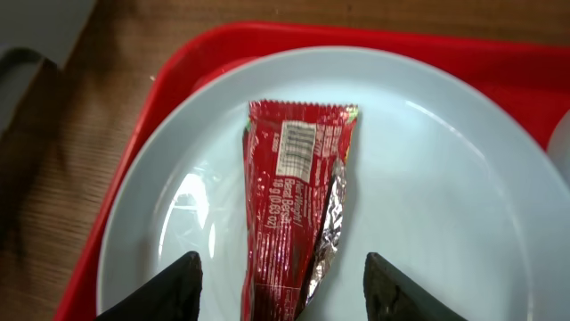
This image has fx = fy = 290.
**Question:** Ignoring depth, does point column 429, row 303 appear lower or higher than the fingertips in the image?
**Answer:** lower

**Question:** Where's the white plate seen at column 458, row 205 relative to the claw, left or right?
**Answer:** right

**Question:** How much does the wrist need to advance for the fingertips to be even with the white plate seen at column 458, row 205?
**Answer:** approximately 1.7 inches

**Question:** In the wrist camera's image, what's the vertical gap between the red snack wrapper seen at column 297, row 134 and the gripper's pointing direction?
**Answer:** up by 0.9 inches

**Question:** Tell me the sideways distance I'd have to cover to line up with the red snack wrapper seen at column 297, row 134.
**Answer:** right by 0.3 inches

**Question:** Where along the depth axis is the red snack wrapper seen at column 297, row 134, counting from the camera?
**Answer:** approximately 5.6 inches

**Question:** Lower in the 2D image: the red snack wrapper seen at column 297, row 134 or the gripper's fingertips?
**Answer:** the gripper's fingertips

